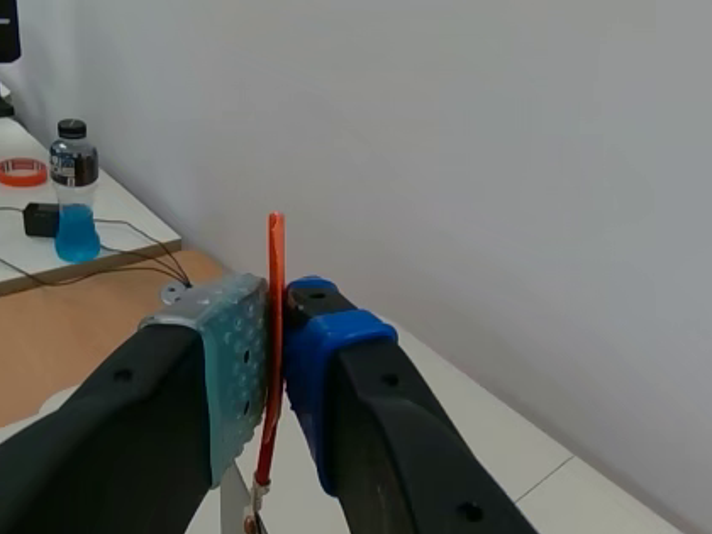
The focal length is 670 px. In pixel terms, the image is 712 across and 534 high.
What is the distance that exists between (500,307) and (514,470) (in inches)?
8.98

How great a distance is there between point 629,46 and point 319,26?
0.39m

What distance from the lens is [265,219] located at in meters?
1.01

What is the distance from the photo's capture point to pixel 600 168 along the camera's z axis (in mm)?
618

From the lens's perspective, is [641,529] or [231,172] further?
[231,172]

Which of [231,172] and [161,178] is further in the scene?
[161,178]

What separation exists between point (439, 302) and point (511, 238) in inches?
5.34

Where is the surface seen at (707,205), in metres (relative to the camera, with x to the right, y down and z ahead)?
(0.294, -0.051, 0.560)

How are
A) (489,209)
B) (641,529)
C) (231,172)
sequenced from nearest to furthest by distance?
1. (641,529)
2. (489,209)
3. (231,172)

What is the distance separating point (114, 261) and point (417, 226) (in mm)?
550

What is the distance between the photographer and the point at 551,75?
2.059ft

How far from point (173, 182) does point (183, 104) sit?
0.15 metres

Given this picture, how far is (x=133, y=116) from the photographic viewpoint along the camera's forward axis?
1.21m

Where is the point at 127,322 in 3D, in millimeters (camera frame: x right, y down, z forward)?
(-333, 82, 959)

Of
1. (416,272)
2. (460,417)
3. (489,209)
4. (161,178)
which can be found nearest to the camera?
(460,417)

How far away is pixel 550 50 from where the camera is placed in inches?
24.51

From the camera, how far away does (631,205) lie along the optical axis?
1.988 feet

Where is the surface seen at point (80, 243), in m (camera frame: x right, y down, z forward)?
(-0.439, -0.038, 1.046)

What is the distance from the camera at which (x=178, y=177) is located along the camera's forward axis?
1.16 meters

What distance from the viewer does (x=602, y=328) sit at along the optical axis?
657 mm

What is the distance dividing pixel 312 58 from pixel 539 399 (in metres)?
0.50

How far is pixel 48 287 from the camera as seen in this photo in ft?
3.27

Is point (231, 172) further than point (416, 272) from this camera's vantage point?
Yes
